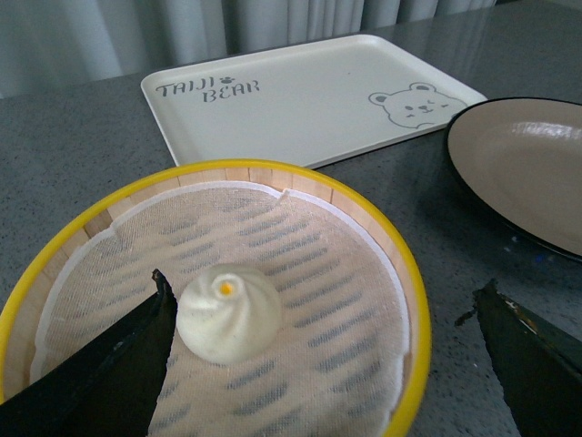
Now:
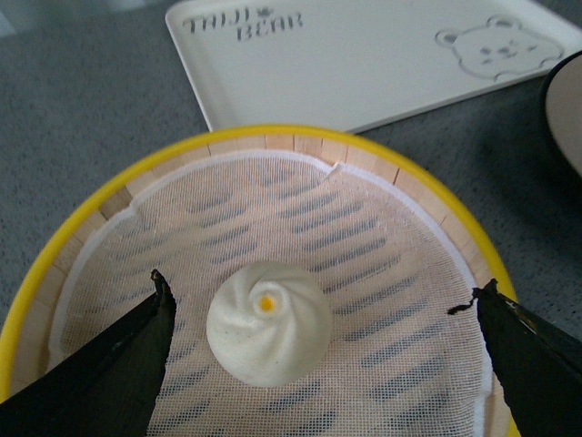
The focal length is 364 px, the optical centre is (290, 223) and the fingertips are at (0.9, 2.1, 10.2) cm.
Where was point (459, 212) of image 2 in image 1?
[380, 220]
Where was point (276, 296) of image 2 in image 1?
[234, 283]
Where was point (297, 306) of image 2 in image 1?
[251, 291]
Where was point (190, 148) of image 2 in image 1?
[163, 179]
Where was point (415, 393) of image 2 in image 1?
[352, 364]
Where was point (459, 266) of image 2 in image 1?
[384, 261]
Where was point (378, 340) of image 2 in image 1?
[322, 325]
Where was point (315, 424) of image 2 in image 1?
[269, 394]
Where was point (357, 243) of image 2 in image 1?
[304, 252]
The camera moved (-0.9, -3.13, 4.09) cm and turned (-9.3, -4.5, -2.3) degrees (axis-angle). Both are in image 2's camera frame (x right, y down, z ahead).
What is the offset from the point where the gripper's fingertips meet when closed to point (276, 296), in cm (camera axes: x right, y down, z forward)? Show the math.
In image 1: (234, 283)
Lens distortion: small
Without the rotation = (234, 283) rotated by (9.3, 4.5, 2.3) degrees = (262, 221)
Shift in y = 221 - 296 = -75 px
Pixels from centre = 221 - 223 = -2 px
Depth = (focal length · move down - pixels from centre · move ahead) / shift = (364 · (-3.13) - (-2) · 4.09) / (-75) = (-1139.32 - (-8.18)) / (-75) = -1131.14 / (-75) = 15.1 cm
Right of the camera = (x - centre x) · depth / focal length = (276 - 290) · 15.1 / 364 = -0.6 cm
Down from the camera = (y - centre y) · depth / focal length = (296 - 223) · 15.1 / 364 = 3.0 cm
From the fingertips = (right, down, depth) - fingertips = (-0.6, 3.0, 15.1) - (0.9, 2.1, 10.2) = (-1.5, 0.9, 4.9) cm
Between the fingers? no
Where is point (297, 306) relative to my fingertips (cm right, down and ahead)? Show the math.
In image 1: (251, 291)
Lens distortion: small
Without the rotation = (251, 291) rotated by (9.3, 4.5, 2.3) degrees = (279, 230)
Shift in y = 230 - 306 = -76 px
Pixels from centre = 230 - 223 = 7 px
Depth = (focal length · move down - pixels from centre · move ahead) / shift = (364 · (-3.13) - 7 · 4.09) / (-76) = (-1139.32 - 28.63) / (-76) = -1167.95 / (-76) = 15.4 cm
Right of the camera = (x - centre x) · depth / focal length = (297 - 290) · 15.4 / 364 = 0.3 cm
Down from the camera = (y - centre y) · depth / focal length = (306 - 223) · 15.4 / 364 = 3.5 cm
From the fingertips = (right, down, depth) - fingertips = (0.3, 3.5, 15.4) - (0.9, 2.1, 10.2) = (-0.6, 1.4, 5.2) cm
Between the fingers? no
